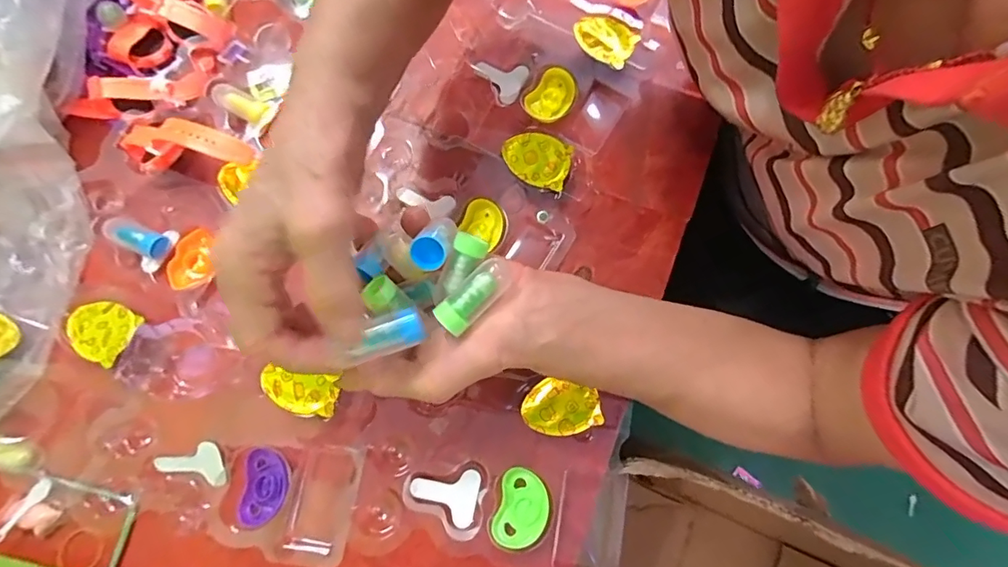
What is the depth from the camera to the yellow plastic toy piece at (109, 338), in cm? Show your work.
Edges: (120, 303), (82, 358)
True size parallel to the image plane ≈ 4.6 cm
Apparent size = √((120 − 82)² + (358 − 303)²) = 67 px
Focal length ≈ 480 px
Distance from the camera = focal length × true size / apparent size = 480 × 4.6 / 67 = 33.0 cm
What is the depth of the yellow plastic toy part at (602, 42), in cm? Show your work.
Edges: (575, 22), (630, 57)
True size parallel to the image plane ≈ 5.4 cm
Apparent size = √((630 − 575)² + (57 − 22)²) = 65 px
Distance from the camera = focal length × true size / apparent size = 480 × 5.4 / 65 = 39.9 cm
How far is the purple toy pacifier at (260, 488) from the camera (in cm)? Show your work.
Edges: (269, 448), (254, 529)
True size parallel to the image plane ≈ 5.3 cm
Apparent size = √((269 − 254)² + (529 − 448)²) = 82 px
Distance from the camera = focal length × true size / apparent size = 480 × 5.3 / 82 = 31.0 cm
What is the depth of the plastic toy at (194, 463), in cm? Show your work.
Edges: (153, 459), (227, 480)
True size parallel to the image plane ≈ 5.0 cm
Apparent size = √((227 − 153)² + (480 − 459)²) = 77 px
Distance from the camera = focal length × true size / apparent size = 480 × 5.0 / 77 = 31.2 cm
